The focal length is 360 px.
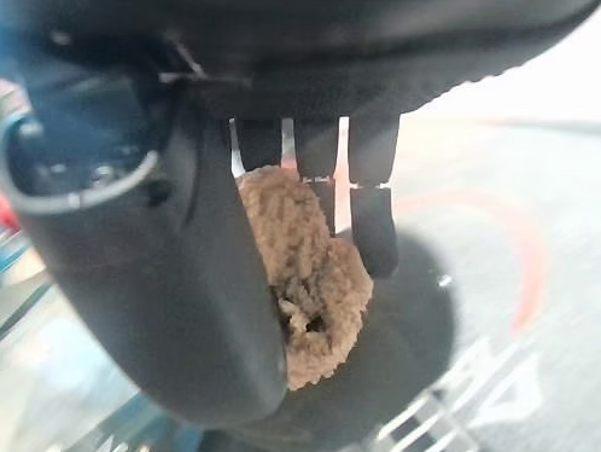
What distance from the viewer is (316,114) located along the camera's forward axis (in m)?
0.066

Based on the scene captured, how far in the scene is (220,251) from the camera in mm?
60

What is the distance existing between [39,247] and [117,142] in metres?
0.019

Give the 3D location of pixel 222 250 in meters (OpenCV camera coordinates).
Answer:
(-0.013, 0.004, 0.060)

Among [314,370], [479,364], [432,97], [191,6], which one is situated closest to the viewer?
[191,6]

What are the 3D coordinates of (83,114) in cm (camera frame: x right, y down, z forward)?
(-3.0, -1.5, 4.8)

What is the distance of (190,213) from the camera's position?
0.053 m

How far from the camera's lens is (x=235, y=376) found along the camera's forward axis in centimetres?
7.2

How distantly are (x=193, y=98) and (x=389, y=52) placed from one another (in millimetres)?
29

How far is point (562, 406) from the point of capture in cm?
10.6

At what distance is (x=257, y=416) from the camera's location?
82mm

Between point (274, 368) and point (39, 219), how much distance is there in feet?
0.177

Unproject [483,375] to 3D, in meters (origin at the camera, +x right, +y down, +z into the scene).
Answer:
(0.059, 0.048, 0.122)

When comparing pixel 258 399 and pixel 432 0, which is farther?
pixel 258 399

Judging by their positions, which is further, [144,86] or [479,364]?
[479,364]

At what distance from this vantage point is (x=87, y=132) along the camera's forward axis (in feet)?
0.161

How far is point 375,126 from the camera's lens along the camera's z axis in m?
0.103

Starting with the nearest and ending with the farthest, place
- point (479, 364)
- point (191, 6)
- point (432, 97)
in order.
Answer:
point (191, 6) → point (432, 97) → point (479, 364)

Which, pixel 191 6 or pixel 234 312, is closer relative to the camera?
pixel 191 6

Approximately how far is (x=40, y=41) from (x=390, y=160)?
0.309ft

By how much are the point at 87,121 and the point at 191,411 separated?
0.060 meters

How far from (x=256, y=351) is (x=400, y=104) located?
0.179 feet

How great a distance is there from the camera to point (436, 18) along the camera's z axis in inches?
1.92
